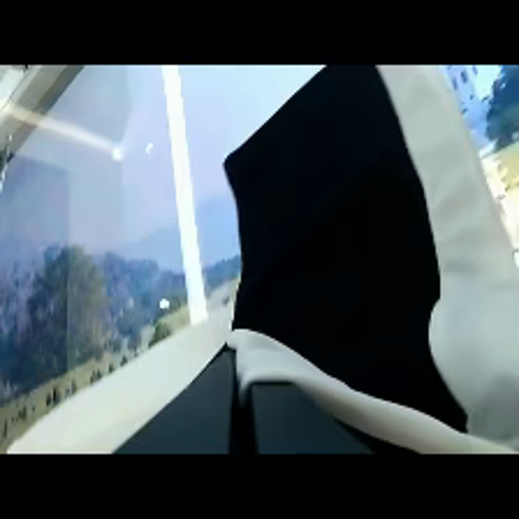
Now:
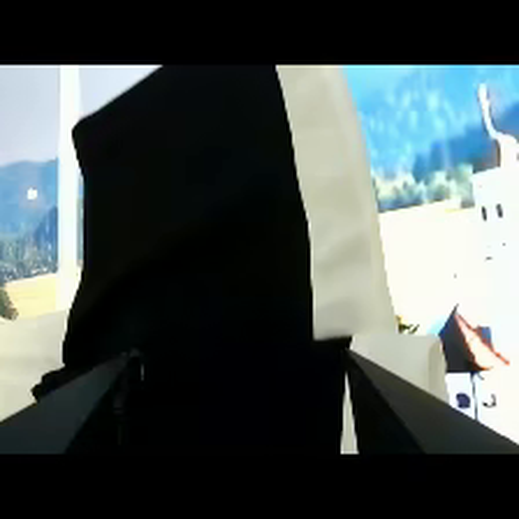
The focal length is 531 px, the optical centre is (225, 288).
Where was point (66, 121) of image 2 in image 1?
[209, 164]
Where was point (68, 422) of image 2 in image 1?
on the gripper
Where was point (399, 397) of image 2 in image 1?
on the gripper
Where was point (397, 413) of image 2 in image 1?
on the gripper
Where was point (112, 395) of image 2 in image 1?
on the gripper
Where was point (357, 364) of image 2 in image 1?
on the gripper
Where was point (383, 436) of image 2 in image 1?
on the gripper
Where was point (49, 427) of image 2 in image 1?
on the gripper
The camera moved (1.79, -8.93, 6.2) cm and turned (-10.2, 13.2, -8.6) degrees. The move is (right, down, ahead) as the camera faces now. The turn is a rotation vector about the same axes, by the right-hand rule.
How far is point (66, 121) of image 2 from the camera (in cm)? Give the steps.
Match in image 1: (209, 164)
Lens distortion: small
Without the rotation = (209, 164) rotated by (10.2, -13.2, 8.6) degrees = (107, 42)
Disparity in y = 42 - 121 = -79 px
Pixels from centre = 42 - 288 = -246 px
Depth = (focal length × move down - pixels from centre × move ahead) / disparity = (531 × (-8.93) - (-246) × 6.2) / (-79) = (-4741.83 - (-1525.2)) / (-79) = -3216.63 / (-79) = 40.7 cm
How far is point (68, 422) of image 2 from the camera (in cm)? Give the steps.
Match in image 1: it moves with the camera, so can't triangulate
Depth by eye ≈ 11.5 cm
